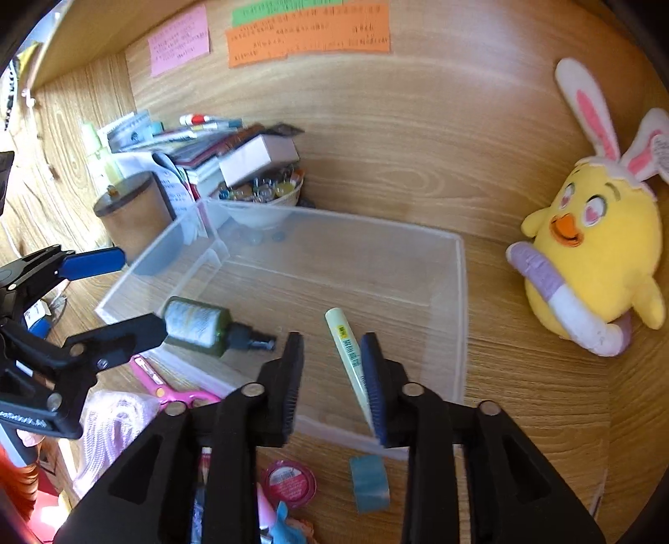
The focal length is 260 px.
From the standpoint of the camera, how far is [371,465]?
0.386 feet

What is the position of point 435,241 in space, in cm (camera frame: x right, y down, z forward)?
(8.4, -2.9, 19.4)

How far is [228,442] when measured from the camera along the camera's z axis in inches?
2.10

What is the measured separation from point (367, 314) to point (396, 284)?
4.3 centimetres

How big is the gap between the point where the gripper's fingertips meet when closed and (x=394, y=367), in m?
0.045

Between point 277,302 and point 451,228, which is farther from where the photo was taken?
point 451,228

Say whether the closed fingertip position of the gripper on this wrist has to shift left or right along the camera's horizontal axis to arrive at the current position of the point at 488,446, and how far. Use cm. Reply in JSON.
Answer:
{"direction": "right", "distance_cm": 4.2}

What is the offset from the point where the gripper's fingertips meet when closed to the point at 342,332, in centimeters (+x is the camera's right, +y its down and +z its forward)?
(0.8, 0.5, 6.6)

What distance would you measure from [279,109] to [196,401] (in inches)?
13.20

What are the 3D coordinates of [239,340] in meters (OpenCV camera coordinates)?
(-0.068, 0.047, 0.182)

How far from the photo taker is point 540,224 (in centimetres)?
21.8

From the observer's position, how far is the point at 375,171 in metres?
0.297

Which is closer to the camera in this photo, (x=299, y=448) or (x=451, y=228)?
(x=299, y=448)

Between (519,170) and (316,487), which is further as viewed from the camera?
(519,170)

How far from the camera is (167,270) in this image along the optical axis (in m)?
0.218

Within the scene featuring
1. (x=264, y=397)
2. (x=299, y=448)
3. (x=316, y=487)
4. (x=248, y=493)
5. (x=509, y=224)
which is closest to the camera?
(x=248, y=493)

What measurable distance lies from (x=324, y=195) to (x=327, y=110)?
0.119 meters

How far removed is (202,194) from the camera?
28.8 centimetres

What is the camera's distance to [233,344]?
0.181 m

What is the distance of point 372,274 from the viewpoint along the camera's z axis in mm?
248

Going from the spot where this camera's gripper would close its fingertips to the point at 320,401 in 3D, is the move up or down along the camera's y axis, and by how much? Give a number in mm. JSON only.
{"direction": "down", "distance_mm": 55}

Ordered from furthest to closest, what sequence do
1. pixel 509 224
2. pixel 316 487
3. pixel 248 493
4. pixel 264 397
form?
pixel 509 224 > pixel 316 487 > pixel 264 397 > pixel 248 493

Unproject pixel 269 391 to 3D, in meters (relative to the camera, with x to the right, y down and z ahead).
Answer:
(-0.020, 0.037, 0.077)

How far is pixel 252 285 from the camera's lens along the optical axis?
0.855ft

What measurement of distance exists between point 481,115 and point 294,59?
22.0cm

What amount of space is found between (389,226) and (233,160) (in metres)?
0.198

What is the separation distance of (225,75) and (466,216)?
37.7cm
